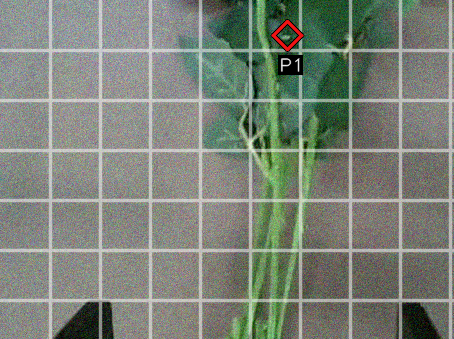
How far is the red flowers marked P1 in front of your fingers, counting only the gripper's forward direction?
Around 10.6 cm to go.
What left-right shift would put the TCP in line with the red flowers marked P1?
0.9 cm to the right to line up with the red flowers marked P1.
